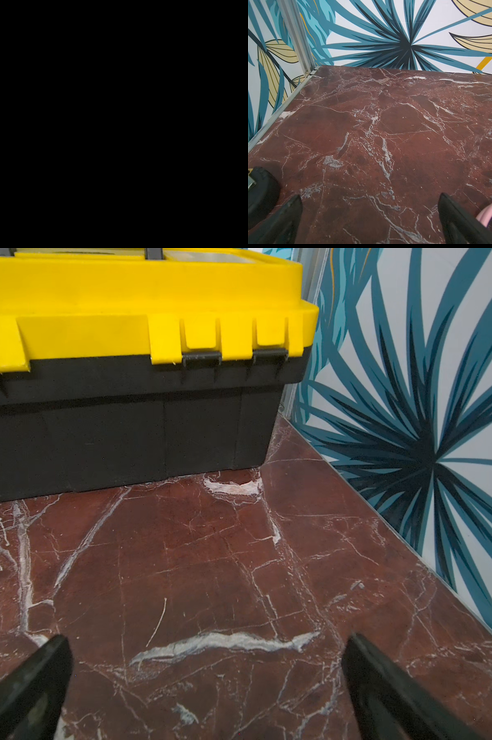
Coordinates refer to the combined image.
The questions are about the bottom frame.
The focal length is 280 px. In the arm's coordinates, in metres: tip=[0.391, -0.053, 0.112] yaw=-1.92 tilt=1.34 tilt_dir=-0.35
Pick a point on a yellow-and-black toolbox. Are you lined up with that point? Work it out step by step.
Yellow-and-black toolbox: at (66, 375)
Spot straight below the gripper: (197, 725)
Offset right in the image ≈ -0.096 m
Offset up in the image ≈ 0.159 m
Image right, in the arm's axes = (cos(yaw), sin(yaw)) = (cos(-1.92), sin(-1.92)) = (-0.342, -0.940)
Image up, in the arm's axes = (-sin(yaw), cos(yaw)) = (0.940, -0.342)
Move = offset right * image right + offset up * image up = -0.096 * (-0.342, -0.940) + 0.159 * (0.940, -0.342) = (0.182, 0.036) m
Goal = tip + move = (0.391, -0.053) + (0.182, 0.036) = (0.573, -0.017) m
Distance to move = sqrt(0.182^2 + 0.036^2) = 0.186 m
Lined up (within 0.02 m)? 0.186 >= 0.02, so no
